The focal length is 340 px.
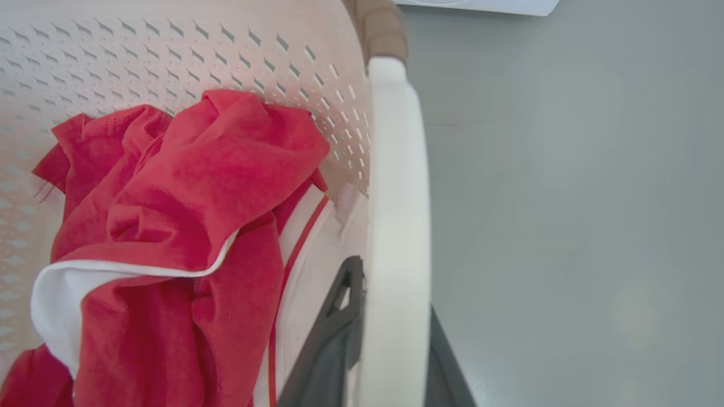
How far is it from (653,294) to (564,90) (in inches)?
7.60

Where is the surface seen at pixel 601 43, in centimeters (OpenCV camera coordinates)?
(22.6, -15.0, 30.4)

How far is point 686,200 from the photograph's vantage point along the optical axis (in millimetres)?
283

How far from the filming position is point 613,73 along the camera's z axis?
30.3 cm

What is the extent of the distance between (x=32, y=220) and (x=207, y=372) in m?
0.18

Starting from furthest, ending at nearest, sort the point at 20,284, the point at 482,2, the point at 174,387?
the point at 482,2 > the point at 20,284 > the point at 174,387

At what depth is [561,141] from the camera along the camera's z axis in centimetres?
29.7

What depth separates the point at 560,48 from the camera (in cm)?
30.5

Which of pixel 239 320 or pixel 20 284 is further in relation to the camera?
pixel 20 284

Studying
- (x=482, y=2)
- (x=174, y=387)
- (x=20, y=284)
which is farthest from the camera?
(x=482, y=2)

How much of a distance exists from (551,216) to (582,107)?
4.24 inches

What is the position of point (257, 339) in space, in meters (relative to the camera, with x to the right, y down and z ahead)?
(-0.046, 0.061, 0.150)

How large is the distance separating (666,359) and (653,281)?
0.06 meters

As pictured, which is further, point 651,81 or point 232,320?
point 651,81

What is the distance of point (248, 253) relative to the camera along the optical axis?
15.0cm

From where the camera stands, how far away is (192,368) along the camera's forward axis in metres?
0.14

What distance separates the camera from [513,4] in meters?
0.28

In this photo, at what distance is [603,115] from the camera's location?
300 mm

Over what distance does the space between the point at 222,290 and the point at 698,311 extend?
36.3 cm

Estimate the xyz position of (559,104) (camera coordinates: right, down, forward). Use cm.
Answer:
(18.1, -9.0, 30.1)

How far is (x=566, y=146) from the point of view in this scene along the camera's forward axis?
29.7 centimetres

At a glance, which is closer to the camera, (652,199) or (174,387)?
(174,387)

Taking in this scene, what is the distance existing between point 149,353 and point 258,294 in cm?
4.8
